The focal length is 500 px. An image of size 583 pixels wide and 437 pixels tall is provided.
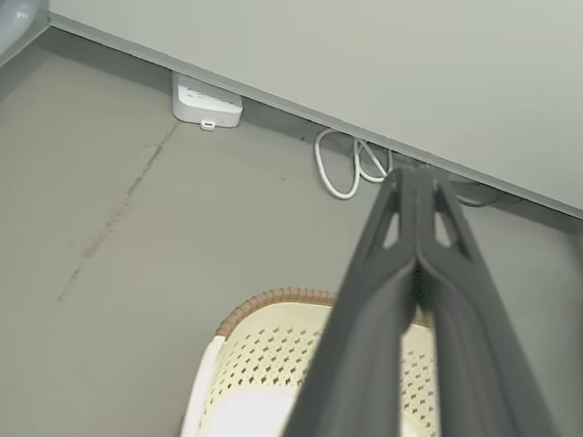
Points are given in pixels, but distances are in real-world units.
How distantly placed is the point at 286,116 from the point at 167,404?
474 millimetres

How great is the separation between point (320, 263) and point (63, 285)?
28.0 cm

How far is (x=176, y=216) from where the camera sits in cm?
67.2

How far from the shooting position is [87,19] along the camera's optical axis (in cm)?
70.9

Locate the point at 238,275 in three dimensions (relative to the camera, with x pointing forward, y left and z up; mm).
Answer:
(645, 59, -66)

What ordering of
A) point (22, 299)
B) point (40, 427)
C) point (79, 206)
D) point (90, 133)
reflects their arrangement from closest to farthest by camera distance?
1. point (40, 427)
2. point (22, 299)
3. point (79, 206)
4. point (90, 133)

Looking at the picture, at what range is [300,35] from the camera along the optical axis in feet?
2.181

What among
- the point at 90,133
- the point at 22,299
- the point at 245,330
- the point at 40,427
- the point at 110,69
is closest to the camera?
the point at 245,330

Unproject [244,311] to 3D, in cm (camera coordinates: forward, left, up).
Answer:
(43.2, 3.4, -7.2)

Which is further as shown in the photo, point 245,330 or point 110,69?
point 110,69

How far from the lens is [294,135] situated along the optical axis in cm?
83.0

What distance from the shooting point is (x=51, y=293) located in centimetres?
57.6

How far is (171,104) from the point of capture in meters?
0.787

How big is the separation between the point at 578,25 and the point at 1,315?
0.716 m

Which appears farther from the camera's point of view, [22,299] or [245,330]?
[22,299]

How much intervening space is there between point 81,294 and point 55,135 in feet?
0.734

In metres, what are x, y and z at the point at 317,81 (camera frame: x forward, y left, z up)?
(0.716, -0.033, 0.195)

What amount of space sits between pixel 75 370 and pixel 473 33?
0.575 m

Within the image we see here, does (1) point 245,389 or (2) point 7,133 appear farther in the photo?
(2) point 7,133

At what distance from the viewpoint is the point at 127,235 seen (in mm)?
638

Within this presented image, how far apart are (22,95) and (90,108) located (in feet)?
0.252

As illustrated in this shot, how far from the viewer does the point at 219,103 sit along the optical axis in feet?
2.541

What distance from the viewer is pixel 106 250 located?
0.620 meters
